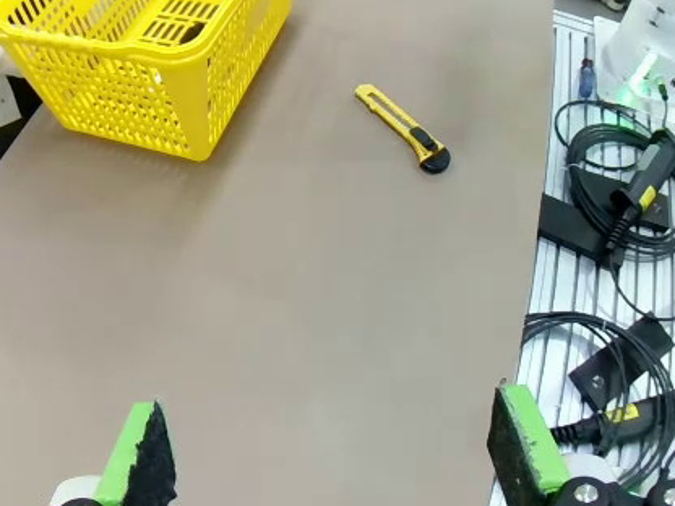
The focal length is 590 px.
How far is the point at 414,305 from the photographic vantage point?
53.8 cm

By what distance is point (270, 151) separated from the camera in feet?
2.03

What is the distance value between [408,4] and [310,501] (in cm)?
63.9

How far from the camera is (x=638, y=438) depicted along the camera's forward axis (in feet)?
1.95

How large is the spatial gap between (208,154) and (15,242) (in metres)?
0.23

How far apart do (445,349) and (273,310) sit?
159 millimetres

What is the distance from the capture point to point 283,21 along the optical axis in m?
0.70

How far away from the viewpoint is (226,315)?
525 mm

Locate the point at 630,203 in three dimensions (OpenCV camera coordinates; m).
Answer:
(0.400, -0.064, 0.730)

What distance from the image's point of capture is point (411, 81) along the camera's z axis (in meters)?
0.68

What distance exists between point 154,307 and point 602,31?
2.948 ft

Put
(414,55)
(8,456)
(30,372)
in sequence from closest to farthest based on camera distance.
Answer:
(8,456), (30,372), (414,55)

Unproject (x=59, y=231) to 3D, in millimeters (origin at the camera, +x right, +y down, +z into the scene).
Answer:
(-286, -21, 558)

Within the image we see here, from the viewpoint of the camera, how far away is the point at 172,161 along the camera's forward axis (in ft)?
1.99

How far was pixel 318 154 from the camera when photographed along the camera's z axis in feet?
2.03

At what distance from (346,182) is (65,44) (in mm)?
308

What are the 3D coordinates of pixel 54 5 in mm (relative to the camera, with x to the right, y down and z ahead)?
(-307, -268, 547)

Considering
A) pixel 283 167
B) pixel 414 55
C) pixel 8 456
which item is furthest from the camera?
pixel 414 55

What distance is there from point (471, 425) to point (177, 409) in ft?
0.83

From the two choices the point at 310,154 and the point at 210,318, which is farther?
the point at 310,154

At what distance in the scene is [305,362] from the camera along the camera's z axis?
0.51 meters

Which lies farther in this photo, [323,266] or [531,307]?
[531,307]

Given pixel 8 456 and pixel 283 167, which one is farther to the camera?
pixel 283 167
